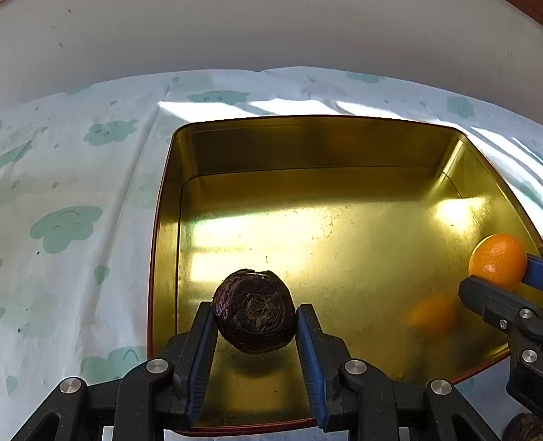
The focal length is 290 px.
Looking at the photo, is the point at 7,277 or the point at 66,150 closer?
the point at 7,277

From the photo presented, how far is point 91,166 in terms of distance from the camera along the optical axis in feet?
0.746

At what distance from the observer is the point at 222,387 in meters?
0.127

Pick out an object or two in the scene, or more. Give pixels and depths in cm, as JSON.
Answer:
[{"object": "gold tin", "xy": [304, 137], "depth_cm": 19.9}, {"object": "dark purple wrinkled fruit", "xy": [254, 311], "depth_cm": 10.7}]

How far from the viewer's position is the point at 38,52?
1.219ft

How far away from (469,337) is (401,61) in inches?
19.92

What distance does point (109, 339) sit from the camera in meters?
0.136

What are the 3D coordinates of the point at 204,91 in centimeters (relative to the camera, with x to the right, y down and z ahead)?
(-7.7, -15.2, 31.4)

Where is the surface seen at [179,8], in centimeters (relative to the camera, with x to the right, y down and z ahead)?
(-14.8, -35.8, 37.7)

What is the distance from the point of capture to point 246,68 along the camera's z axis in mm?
473

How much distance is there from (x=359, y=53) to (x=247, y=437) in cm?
56.0

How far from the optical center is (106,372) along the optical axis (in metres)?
0.123

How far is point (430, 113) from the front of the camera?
0.323 metres

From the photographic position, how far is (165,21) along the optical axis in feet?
1.283

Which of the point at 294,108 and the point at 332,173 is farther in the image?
the point at 294,108

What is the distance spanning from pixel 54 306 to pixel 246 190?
157mm

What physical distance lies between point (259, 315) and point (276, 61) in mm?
481

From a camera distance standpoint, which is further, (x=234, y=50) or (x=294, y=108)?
(x=234, y=50)
